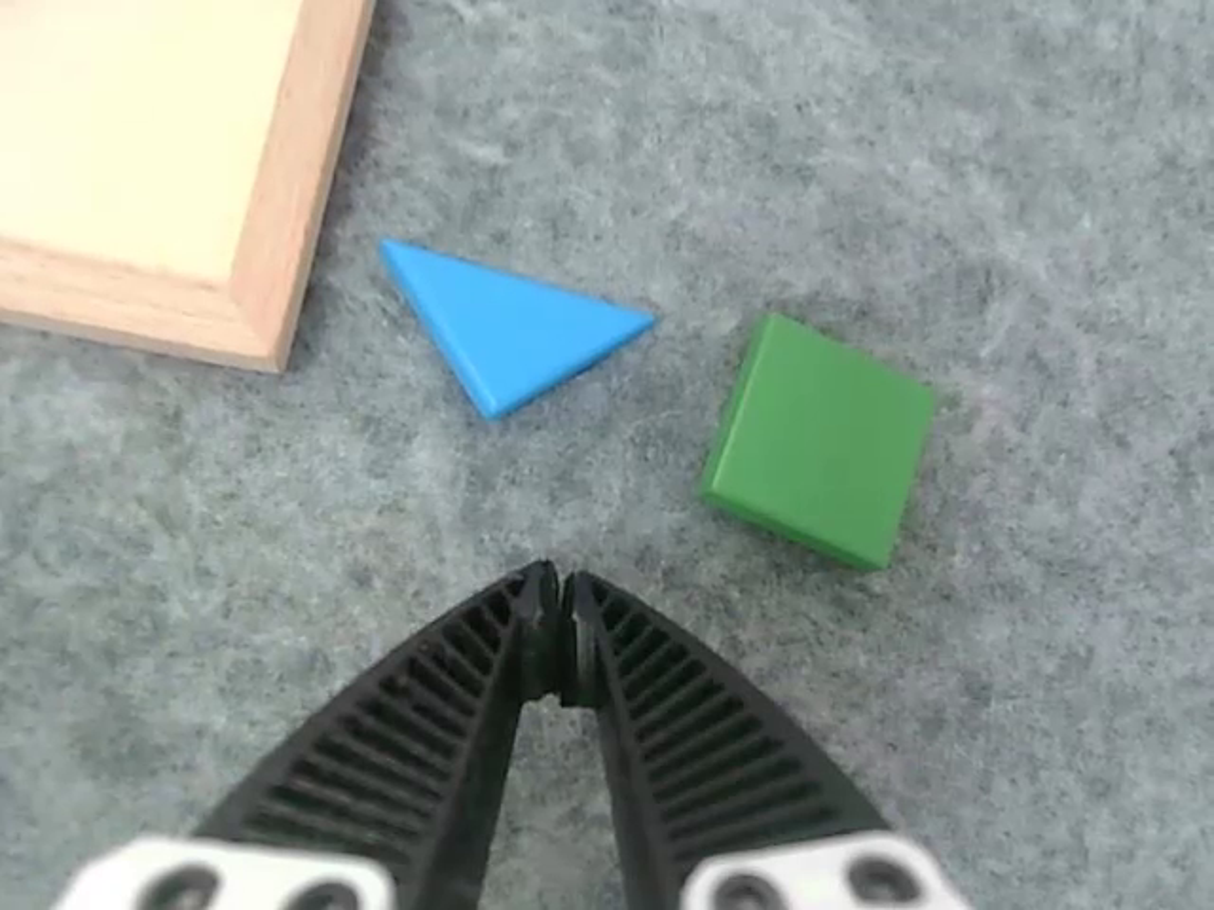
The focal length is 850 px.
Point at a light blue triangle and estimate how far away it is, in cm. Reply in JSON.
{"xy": [509, 332], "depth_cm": 14.4}
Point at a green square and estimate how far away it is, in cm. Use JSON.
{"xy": [820, 436], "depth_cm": 15.2}
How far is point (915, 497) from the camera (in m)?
0.165
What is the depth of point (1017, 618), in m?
0.166
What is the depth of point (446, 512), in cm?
14.4
